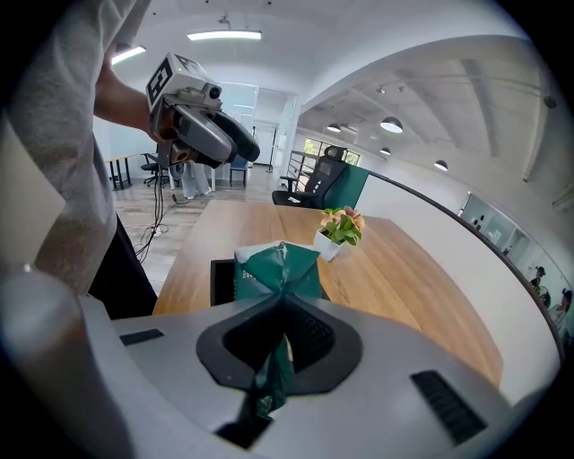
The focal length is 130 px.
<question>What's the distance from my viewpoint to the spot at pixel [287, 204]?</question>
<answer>56.5 inches.</answer>
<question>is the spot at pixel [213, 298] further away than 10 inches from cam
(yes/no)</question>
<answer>No.</answer>
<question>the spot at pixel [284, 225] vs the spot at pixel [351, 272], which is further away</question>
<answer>The spot at pixel [284, 225].</answer>
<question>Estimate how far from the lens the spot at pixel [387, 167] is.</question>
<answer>195.4 inches.</answer>
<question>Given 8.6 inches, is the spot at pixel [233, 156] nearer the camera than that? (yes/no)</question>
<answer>Yes.</answer>
